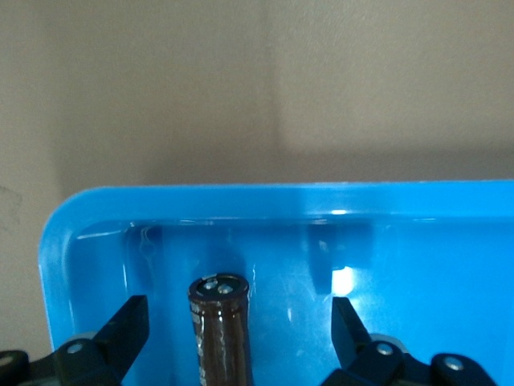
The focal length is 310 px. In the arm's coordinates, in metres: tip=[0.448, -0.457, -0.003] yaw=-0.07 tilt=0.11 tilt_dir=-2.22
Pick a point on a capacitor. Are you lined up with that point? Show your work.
Capacitor: pixel (221, 338)
Where the gripper would land: (240, 314)
Error right in the image ~ -0.006 m
Error up in the image ~ 0.001 m
Image right, in the arm's axes = (cos(yaw), sin(yaw)) = (cos(-0.07), sin(-0.07)) = (0.998, -0.070)
Image up, in the arm's axes = (-sin(yaw), cos(yaw)) = (0.070, 0.998)
Move = error right * image right + error up * image up = -0.006 * (0.998, -0.070) + 0.001 * (0.070, 0.998) = (-0.006, 0.001) m
New position = tip + move = (0.448, -0.457) + (-0.006, 0.001) = (0.442, -0.456) m
Distance to move = sqrt((-0.006)**2 + 0.001**2) = 0.006 m
Lined up (within 0.02 m)? 0.006 < 0.02, so yes
